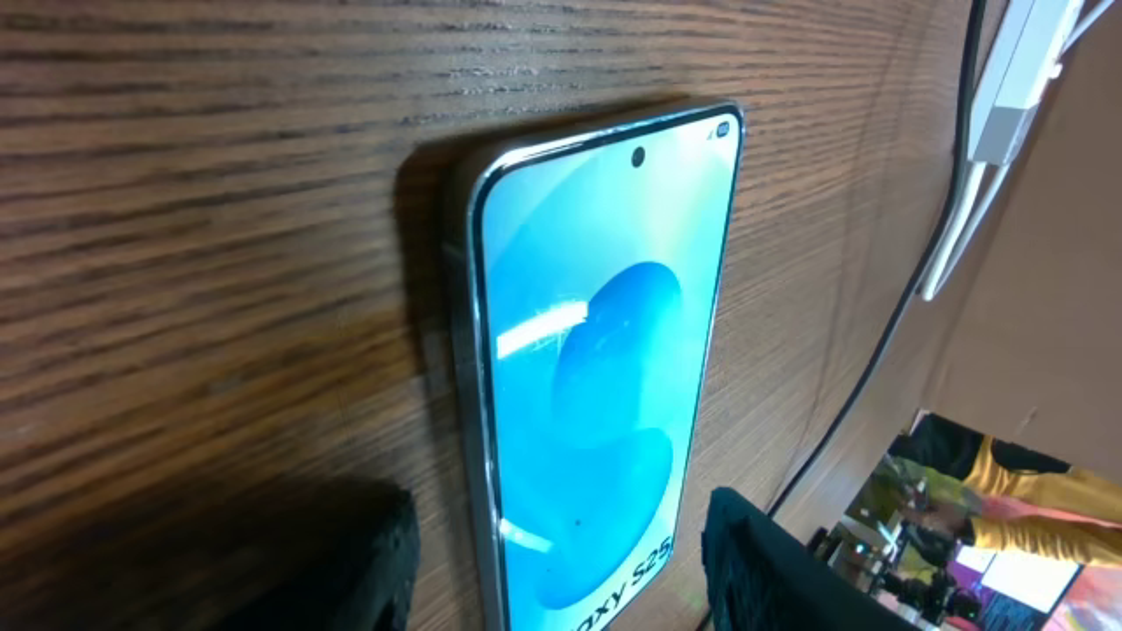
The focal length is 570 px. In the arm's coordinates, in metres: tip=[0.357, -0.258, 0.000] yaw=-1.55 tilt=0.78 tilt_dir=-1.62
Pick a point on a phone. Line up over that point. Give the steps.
Phone: pixel (589, 207)
Going straight down, the gripper lands at: (522, 489)
Offset right in the picture ≈ 0.015 m
Offset up in the picture ≈ 0.049 m
Picture right, in the arm's axes = (cos(yaw), sin(yaw)) = (cos(-1.55), sin(-1.55)) = (0.021, -1.000)
Picture up, in the arm's axes = (-sin(yaw), cos(yaw)) = (1.000, 0.021)
Move = offset right × picture right + offset up × picture up = 0.015 × (0.021, -1.000) + 0.049 × (1.000, 0.021) = (0.049, -0.014) m
Goal = tip + move = (0.357, -0.258) + (0.049, -0.014) = (0.406, -0.272) m
Length of the move = √(0.049² + (-0.014)²) = 0.051 m
Lined up before moving (within 0.02 m)? 0.051 ≥ 0.02, so no
